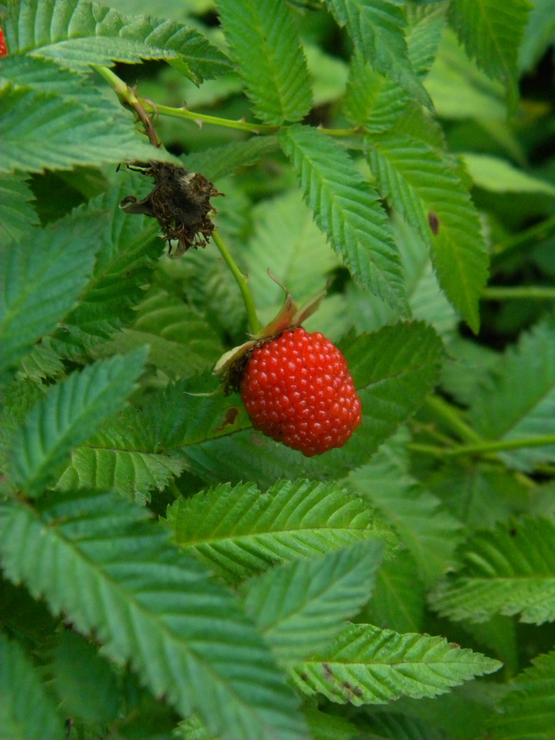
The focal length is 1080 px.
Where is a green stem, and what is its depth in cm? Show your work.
Location: (239, 283)
Edge pixels: (216, 231), (259, 331)
Apparent span = sqrt((259 - 216)^2 + (331 - 231)^2) = 109 px
Physical span ≈ 1.8 cm
Depth = focal length * physical span / apparent span = 1080 * 1.8 / 109 = 17.8 cm
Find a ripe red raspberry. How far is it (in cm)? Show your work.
Location: (301, 393)
Edge pixels: (266, 342), (341, 446)
Apparent span = sqrt((341 - 266)^2 + (446 - 342)^2) = 128 px
Physical span ≈ 2.0 cm
Depth = focal length * physical span / apparent span = 1080 * 2.0 / 128 = 16.9 cm
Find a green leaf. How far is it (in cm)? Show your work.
Location: (380, 395)
Edge pixels: (190, 464), (442, 357)
Apparent span = sqrt((442 - 190)^2 + (464 - 357)^2) = 274 px
Physical span ≈ 4.7 cm
Depth = focal length * physical span / apparent span = 1080 * 4.7 / 274 = 18.5 cm
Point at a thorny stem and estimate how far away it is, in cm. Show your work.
Location: (193, 116)
Edge pixels: (93, 66), (360, 133)
Apparent span = sqrt((360 - 93)^2 + (133 - 66)^2) = 275 px
Physical span ≈ 4.5 cm
Depth = focal length * physical span / apparent span = 1080 * 4.5 / 275 = 17.7 cm
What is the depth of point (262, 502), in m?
0.161
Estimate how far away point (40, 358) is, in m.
0.168
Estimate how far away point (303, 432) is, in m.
0.170
